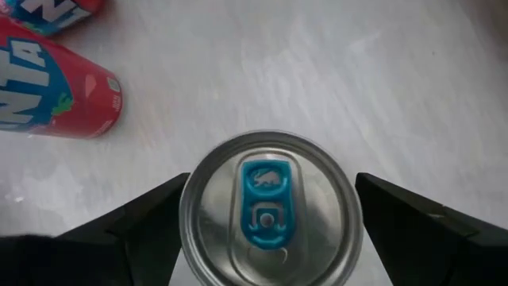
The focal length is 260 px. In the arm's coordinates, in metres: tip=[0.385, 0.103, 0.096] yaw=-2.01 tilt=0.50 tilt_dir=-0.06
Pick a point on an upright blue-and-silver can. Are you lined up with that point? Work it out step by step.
Upright blue-and-silver can: at (270, 210)
Spot straight below the gripper: (278, 186)
Gap right in the picture ≈ 0.001 m
Gap up in the picture ≈ -0.005 m
Picture right, in the arm's axes = (cos(yaw), sin(yaw)) = (cos(-2.01), sin(-2.01)) = (-0.425, -0.905)
Picture up, in the arm's axes = (-sin(yaw), cos(yaw)) = (0.905, -0.425)
Move = gap right × picture right + gap up × picture up = 0.001 × (-0.425, -0.905) + (-0.005) × (0.905, -0.425) = (-0.005, 0.001) m
Target = tip + move = (0.385, 0.103) + (-0.005, 0.001) = (0.380, 0.104) m
Distance to move = √((-0.005)² + 0.001²) = 0.005 m
Lined up (within 0.02 m)? 0.005 < 0.02, so yes
